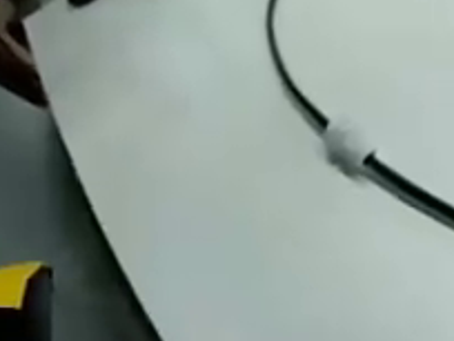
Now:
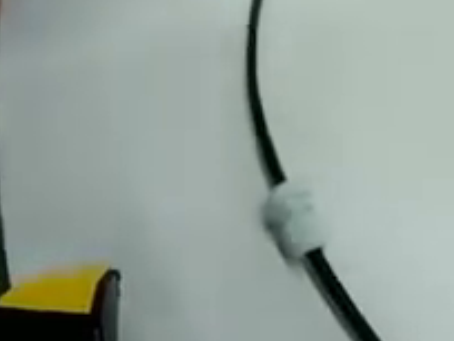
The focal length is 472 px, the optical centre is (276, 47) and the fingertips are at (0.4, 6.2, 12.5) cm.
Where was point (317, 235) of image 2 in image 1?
[366, 143]
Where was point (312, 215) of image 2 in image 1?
[358, 131]
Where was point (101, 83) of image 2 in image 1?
[162, 116]
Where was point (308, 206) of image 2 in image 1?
[353, 126]
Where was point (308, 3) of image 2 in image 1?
[309, 21]
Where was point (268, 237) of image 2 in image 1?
[332, 167]
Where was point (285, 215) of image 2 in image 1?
[341, 138]
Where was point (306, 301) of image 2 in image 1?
[372, 198]
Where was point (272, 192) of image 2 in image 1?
[323, 134]
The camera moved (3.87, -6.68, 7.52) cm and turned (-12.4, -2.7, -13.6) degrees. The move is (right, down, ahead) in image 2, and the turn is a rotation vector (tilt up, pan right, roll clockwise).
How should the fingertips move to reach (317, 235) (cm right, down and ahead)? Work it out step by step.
Match in image 1: (366, 143)
Lens distortion: large, but it mostly cancels out here
Without the rotation = (366, 143) rotated by (12.4, 2.7, 13.6) degrees = (374, 62)
Parallax in y = 62 - 235 = -173 px
Pixels from centre = 62 - 47 = 15 px
Depth = (focal length * move down - pixels from centre * move ahead) / parallax = (472 * (-6.68) - 15 * 7.52) / (-173) = (-3152.96 - 112.8) / (-173) = -3265.76 / (-173) = 18.9 cm
Right of the camera ~ 1.7 cm
Down from the camera ~ 7.9 cm
From the fingertips = (right, down, depth) - fingertips = (1.7, 7.9, 18.9) - (0.4, 6.2, 12.5) = (1.3, 1.7, 6.4) cm
Between the fingers? no
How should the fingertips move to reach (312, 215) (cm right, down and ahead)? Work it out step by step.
Match in image 1: (358, 131)
Lens distortion: small
Without the rotation = (358, 131) rotated by (12.4, 2.7, 13.6) degrees = (369, 48)
Parallax in y = 48 - 215 = -167 px
Pixels from centre = 48 - 47 = 1 px
Depth = (focal length * move down - pixels from centre * move ahead) / parallax = (472 * (-6.68) - 1 * 7.52) / (-167) = (-3152.96 - 7.52) / (-167) = -3160.48 / (-167) = 18.9 cm
Right of the camera ~ 1.5 cm
Down from the camera ~ 7.0 cm
From the fingertips = (right, down, depth) - fingertips = (1.5, 7.0, 18.9) - (0.4, 6.2, 12.5) = (1.1, 0.8, 6.4) cm
Between the fingers? no
